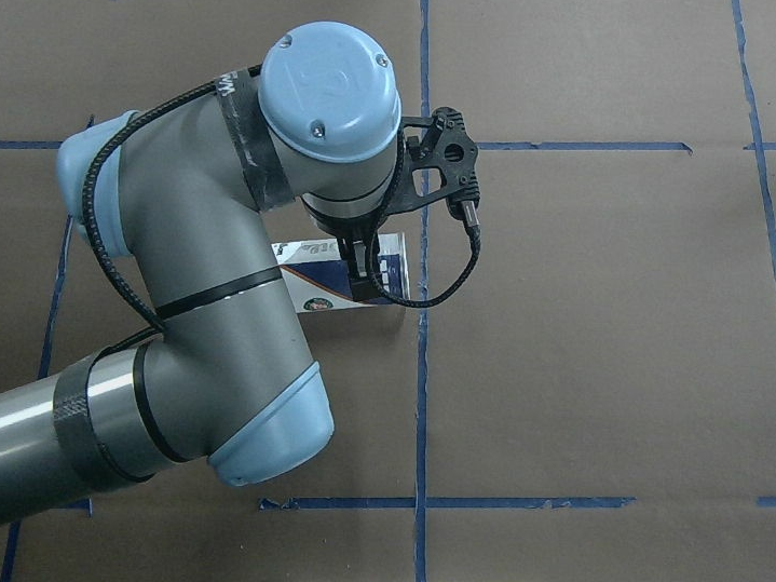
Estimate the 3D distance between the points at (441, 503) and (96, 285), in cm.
44.1
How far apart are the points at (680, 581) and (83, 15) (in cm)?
94.9
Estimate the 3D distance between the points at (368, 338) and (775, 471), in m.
0.440
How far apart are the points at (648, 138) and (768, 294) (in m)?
0.224
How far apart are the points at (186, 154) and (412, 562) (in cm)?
49.8
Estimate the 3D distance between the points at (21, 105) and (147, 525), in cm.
51.8
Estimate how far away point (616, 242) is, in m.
0.856
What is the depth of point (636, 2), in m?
0.974
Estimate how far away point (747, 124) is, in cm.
90.6
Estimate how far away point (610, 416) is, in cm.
78.8
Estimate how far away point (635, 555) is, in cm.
74.0
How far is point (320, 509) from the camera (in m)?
0.754
